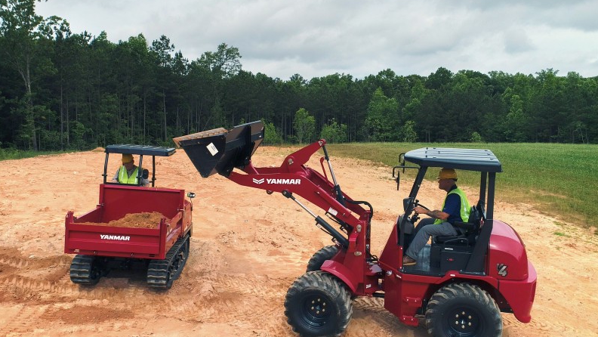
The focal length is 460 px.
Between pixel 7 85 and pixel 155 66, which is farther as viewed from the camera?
pixel 155 66

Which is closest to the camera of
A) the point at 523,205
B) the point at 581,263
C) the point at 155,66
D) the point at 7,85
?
the point at 581,263

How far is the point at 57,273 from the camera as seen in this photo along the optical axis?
8050mm

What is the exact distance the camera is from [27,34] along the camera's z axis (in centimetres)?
3707

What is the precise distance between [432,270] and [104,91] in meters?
50.6

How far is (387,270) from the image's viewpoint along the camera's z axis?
6.17 meters

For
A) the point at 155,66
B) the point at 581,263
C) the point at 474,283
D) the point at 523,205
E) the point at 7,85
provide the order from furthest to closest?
the point at 155,66, the point at 7,85, the point at 523,205, the point at 581,263, the point at 474,283

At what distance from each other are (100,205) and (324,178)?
4509 mm

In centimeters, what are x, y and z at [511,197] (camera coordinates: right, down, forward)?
(886, 121, 1926)

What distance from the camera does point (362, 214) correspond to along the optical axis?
6394mm

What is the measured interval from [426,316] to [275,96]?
6926 cm

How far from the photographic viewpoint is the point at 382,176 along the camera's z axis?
23676mm

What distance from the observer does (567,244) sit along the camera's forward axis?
1240 cm

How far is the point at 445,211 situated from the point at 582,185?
21.7 metres

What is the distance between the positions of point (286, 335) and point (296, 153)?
2447 millimetres

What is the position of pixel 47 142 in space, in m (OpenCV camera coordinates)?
(-24.38, -2.53, 43.54)

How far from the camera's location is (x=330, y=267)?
20.3ft

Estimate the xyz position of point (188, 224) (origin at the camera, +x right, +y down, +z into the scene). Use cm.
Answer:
(-226, 114, 924)

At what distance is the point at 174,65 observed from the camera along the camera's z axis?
5730 centimetres

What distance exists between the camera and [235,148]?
19.4ft

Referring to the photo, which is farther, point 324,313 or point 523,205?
point 523,205

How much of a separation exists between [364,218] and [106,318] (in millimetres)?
3915

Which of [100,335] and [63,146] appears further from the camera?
[63,146]
